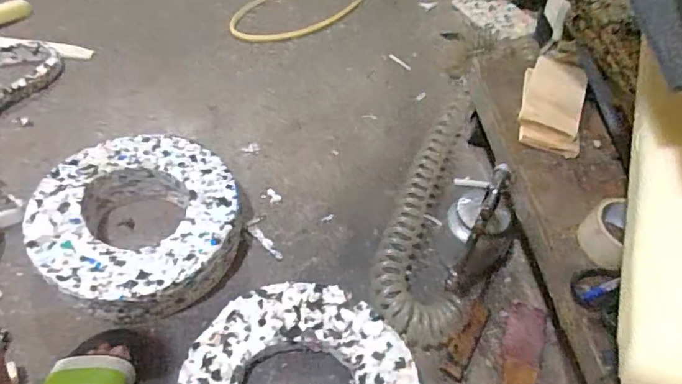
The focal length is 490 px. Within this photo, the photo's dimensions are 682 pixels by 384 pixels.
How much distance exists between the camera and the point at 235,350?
67.6cm

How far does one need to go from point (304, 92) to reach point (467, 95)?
376 millimetres

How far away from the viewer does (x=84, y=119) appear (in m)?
0.99

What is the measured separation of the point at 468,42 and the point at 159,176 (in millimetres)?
819

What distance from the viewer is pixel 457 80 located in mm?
1130

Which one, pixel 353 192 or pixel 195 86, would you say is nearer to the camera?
pixel 353 192

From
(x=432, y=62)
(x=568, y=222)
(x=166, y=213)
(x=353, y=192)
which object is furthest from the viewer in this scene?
(x=432, y=62)

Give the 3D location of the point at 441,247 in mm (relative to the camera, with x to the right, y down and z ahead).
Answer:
(179, 99, 867)

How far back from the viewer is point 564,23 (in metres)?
1.10

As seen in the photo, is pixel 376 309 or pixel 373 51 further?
pixel 373 51

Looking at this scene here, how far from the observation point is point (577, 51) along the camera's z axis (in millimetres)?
953

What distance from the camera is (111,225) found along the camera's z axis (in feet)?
2.75

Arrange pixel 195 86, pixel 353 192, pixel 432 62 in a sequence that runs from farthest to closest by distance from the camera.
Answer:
pixel 432 62 > pixel 195 86 > pixel 353 192

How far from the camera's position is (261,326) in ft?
2.30

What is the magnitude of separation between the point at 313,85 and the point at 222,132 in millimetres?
288

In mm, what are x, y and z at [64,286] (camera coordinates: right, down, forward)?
(-375, 128, 663)

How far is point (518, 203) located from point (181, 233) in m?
0.51

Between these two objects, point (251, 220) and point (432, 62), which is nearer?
point (251, 220)

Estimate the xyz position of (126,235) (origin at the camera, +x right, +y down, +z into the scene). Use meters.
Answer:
(-0.368, 0.075, 0.838)

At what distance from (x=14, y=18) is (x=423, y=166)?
103.9 cm

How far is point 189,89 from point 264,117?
19.9cm

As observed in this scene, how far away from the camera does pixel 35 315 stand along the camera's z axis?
2.390 ft

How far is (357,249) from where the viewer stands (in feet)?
2.79
